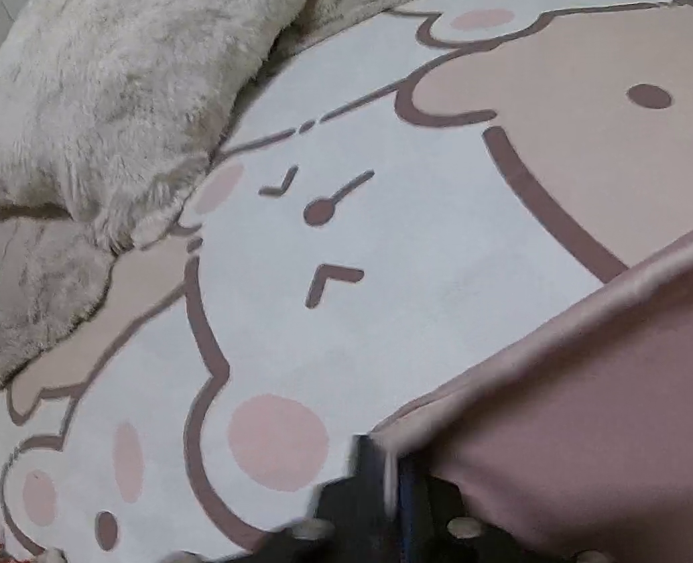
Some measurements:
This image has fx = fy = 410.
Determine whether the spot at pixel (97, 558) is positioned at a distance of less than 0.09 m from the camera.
no
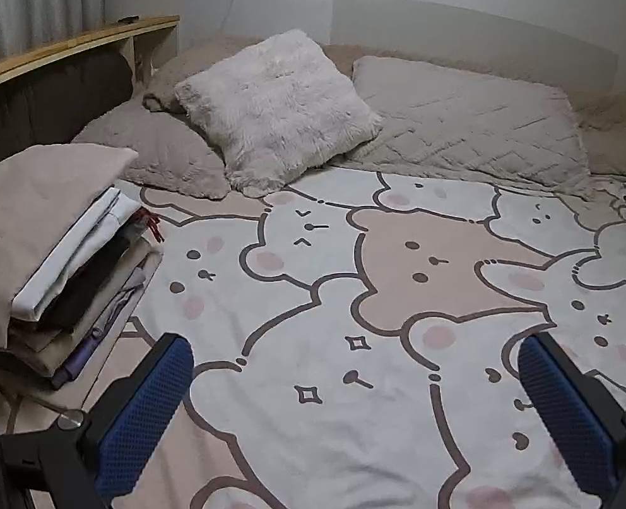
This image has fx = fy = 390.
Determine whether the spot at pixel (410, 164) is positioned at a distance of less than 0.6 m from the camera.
no
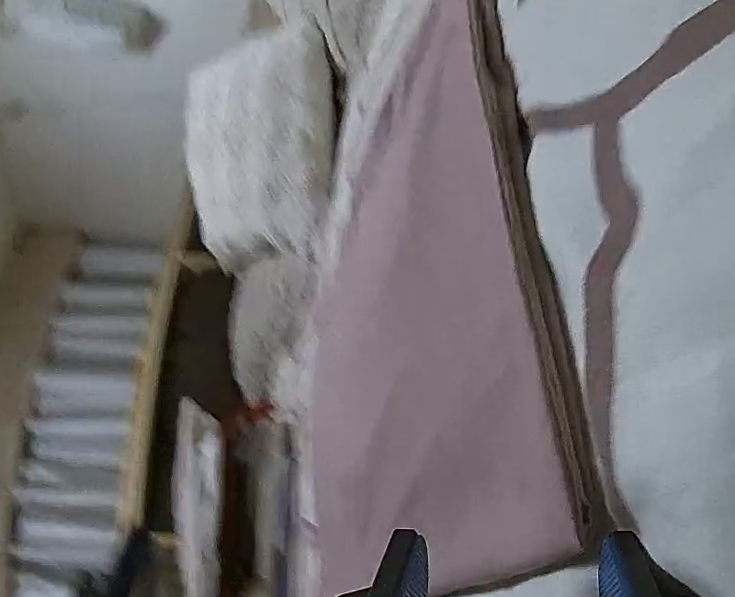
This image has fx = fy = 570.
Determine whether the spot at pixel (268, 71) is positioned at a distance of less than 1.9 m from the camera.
yes
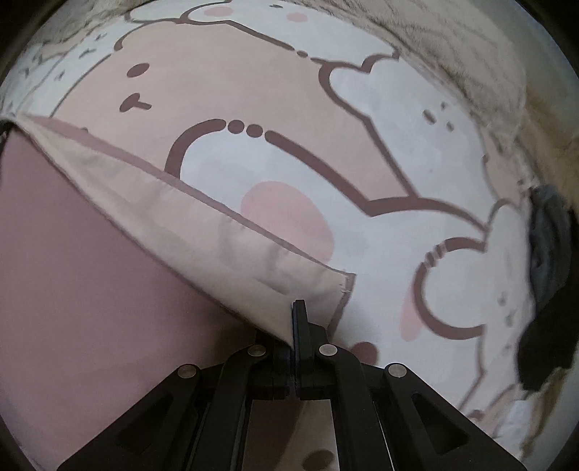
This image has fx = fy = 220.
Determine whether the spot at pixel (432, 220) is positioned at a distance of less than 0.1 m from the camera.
no
